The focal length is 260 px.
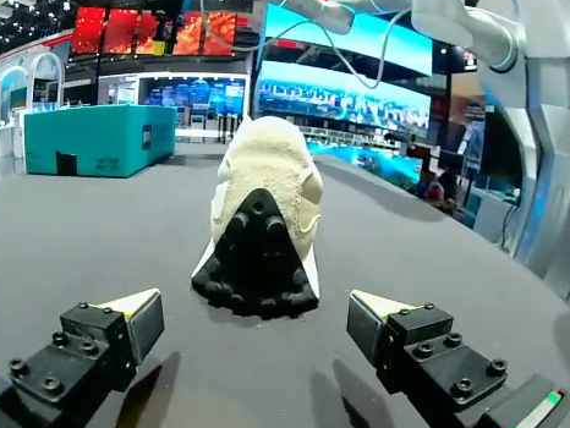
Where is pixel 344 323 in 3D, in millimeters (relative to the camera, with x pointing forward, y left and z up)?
(162, -41, -74)

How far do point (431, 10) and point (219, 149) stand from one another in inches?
29.78

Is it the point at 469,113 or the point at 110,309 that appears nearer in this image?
the point at 110,309

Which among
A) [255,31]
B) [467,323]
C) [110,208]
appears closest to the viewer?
[467,323]

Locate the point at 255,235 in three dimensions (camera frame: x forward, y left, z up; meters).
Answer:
(0.140, 0.016, -0.012)

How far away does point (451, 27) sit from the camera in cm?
33.4

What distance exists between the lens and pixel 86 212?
262 mm

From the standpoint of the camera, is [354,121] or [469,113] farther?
[469,113]

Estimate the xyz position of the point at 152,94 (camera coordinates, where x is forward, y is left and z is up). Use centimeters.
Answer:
(459.1, 281.8, 254.4)

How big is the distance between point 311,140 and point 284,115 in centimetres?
37.7

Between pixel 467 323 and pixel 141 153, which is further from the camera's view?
pixel 141 153

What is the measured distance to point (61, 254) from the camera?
170mm

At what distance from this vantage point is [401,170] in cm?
274.9

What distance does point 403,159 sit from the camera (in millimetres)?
2715

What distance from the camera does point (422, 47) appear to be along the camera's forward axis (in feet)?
7.328

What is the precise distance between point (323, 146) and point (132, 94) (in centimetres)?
454.9

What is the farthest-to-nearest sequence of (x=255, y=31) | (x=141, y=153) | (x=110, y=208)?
1. (x=255, y=31)
2. (x=141, y=153)
3. (x=110, y=208)

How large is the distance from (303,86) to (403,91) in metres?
1.126

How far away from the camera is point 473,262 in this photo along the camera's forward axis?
253 millimetres

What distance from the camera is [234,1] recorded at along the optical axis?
13.283 ft

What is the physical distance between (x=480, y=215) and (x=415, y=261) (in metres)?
1.067

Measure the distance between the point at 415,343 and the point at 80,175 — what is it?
57.1 cm

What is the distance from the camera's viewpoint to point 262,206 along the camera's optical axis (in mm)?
138
